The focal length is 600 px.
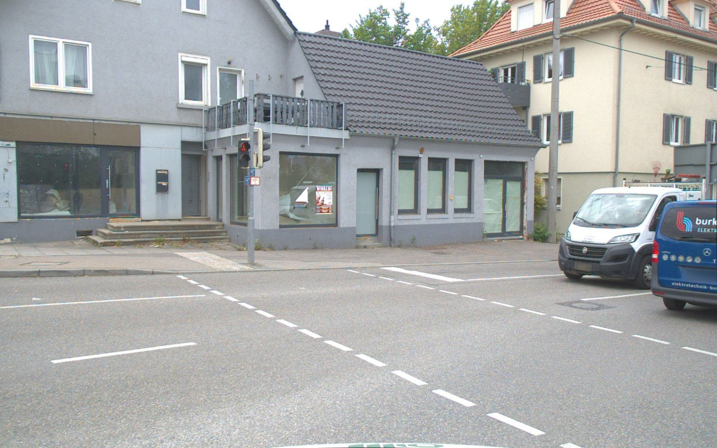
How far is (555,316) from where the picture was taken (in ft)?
30.8

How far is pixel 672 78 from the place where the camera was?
31.3m

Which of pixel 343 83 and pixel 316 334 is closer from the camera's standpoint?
pixel 316 334

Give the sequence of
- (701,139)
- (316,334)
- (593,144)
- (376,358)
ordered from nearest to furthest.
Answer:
1. (376,358)
2. (316,334)
3. (593,144)
4. (701,139)

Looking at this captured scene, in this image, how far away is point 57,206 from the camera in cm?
1911

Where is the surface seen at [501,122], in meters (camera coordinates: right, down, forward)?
(5.45, -3.71, 23.96)

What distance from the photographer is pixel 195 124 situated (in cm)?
2051

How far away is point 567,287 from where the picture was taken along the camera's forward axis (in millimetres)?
12664

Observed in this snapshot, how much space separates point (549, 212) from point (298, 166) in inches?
401

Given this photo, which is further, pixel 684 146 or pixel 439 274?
pixel 684 146

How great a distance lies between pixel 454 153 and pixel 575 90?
32.6 feet

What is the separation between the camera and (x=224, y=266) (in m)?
13.9

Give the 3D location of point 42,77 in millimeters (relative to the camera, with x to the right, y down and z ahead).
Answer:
(-9678, -4109, 18150)

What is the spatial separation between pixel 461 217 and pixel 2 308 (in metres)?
15.9

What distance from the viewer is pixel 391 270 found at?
15.0m

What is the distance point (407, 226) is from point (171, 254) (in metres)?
8.09

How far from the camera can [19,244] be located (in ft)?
58.1

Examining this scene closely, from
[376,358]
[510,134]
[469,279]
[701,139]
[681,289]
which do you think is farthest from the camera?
[701,139]

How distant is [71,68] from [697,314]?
17890 mm

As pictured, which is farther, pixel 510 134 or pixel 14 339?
pixel 510 134

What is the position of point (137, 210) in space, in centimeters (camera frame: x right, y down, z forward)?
(-740, -31, 1964)

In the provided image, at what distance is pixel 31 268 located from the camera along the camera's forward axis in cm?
1215

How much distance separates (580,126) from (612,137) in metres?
1.76
